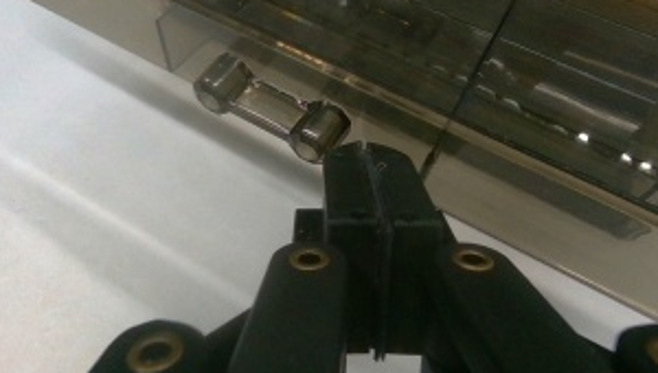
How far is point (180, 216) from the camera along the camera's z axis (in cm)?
17.6

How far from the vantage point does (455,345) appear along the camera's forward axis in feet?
0.225

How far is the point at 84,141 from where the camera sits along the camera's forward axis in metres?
0.188

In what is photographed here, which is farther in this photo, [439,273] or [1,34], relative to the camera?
[1,34]

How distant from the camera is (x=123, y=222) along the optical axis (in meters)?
0.172

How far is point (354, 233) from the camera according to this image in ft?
0.258

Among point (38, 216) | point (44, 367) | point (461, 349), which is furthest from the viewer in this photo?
point (38, 216)

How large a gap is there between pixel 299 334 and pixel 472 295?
2.4 centimetres

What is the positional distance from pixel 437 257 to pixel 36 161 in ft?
0.558

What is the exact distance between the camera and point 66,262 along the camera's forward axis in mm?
161

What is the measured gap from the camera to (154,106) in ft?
0.663

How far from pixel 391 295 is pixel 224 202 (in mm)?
114

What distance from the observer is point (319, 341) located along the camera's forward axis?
0.058 metres

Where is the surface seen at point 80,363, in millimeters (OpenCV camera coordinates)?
(-76, 54, 145)

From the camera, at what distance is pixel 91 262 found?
0.532ft

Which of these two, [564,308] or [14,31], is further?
[14,31]

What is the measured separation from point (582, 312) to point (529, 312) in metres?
0.132

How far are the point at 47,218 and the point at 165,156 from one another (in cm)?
4.7

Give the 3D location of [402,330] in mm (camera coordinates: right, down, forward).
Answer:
(12, 24, 81)

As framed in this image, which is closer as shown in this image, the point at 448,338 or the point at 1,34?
the point at 448,338

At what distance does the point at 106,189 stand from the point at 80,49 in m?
0.082

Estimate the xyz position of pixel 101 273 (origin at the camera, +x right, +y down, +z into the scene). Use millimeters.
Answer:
(-77, 29, 161)

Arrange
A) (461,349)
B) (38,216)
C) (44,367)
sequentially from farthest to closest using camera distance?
(38,216) > (44,367) > (461,349)
